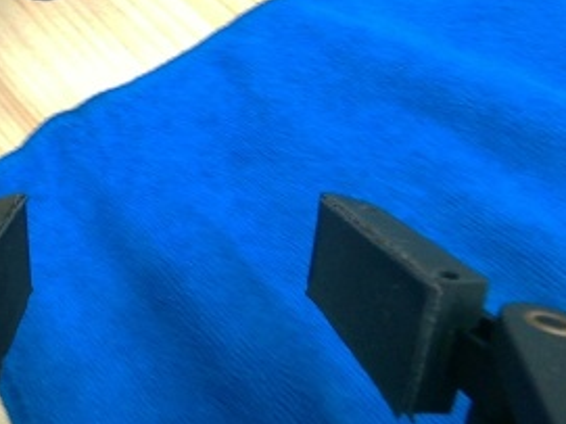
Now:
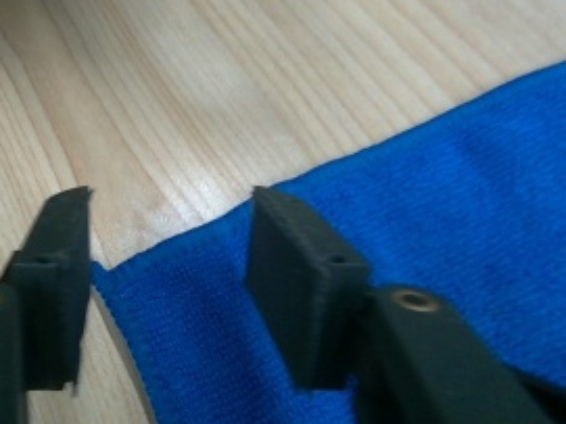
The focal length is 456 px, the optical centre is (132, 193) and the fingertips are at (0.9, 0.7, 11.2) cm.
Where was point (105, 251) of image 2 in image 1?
out of view
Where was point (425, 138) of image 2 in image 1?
[187, 62]
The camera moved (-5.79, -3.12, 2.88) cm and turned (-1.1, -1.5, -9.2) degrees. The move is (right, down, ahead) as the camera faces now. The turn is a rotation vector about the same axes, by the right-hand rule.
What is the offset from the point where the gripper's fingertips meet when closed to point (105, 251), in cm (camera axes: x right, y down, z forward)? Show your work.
Match in image 1: out of view, so can't triangulate
Depth ≈ 12.9 cm
Right of the camera = (x − centre x) × depth / focal length = (105 − 132) × 12.9 / 456 = -0.8 cm
Down from the camera = (y − centre y) × depth / focal length = (251 − 193) × 12.9 / 456 = 1.6 cm
From the fingertips = (right, down, depth) − fingertips = (-0.8, 1.6, 12.9) − (0.9, 0.7, 11.2) = (-1.7, 0.9, 1.7) cm
Between the fingers? maybe
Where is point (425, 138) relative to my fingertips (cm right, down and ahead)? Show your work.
Match in image 1: (187, 62)
Lens distortion: small
Corrected for the turn = (187, 62) rotated by (1.1, 1.5, 9.2) degrees = (221, 64)
Parallax in x = 221 − 425 = -204 px
Pixels from centre = 221 − 132 = 89 px
Depth = (focal length × move right − pixels from centre × move ahead) / parallax = (456 × (-5.79) − 89 × 2.88) / (-204) = (-2640.24 − 256.32) / (-204) = -2896.56 / (-204) = 14.2 cm
Right of the camera = (x − centre x) × depth / focal length = (425 − 132) × 14.2 / 456 = 9.1 cm
Down from the camera = (y − centre y) × depth / focal length = (138 − 193) × 14.2 / 456 = -1.7 cm
From the fingertips = (right, down, depth) − fingertips = (9.1, -1.7, 14.2) − (0.9, 0.7, 11.2) = (8.2, -2.4, 3.0) cm
Between the fingers? no
